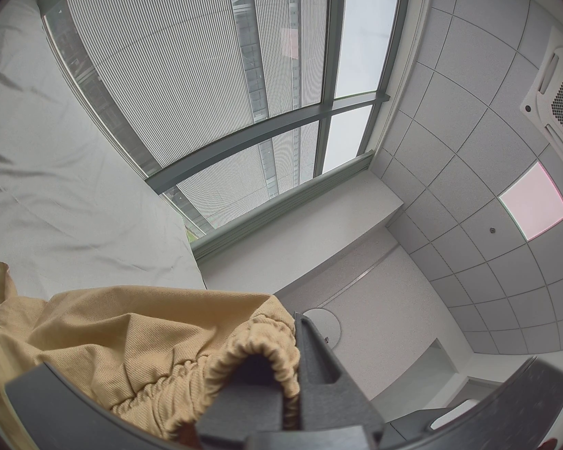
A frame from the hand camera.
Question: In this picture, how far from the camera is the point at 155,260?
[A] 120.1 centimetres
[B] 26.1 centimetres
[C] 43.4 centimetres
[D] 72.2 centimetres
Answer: D

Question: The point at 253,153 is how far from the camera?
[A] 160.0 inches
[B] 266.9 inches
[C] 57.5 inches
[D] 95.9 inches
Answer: C

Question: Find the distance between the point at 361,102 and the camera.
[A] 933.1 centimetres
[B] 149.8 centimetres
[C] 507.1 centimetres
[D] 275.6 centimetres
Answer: B

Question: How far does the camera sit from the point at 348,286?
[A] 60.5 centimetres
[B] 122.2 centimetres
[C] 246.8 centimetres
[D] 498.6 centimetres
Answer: C

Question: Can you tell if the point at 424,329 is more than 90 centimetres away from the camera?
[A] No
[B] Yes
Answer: B

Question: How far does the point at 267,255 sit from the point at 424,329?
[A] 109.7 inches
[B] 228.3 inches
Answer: A

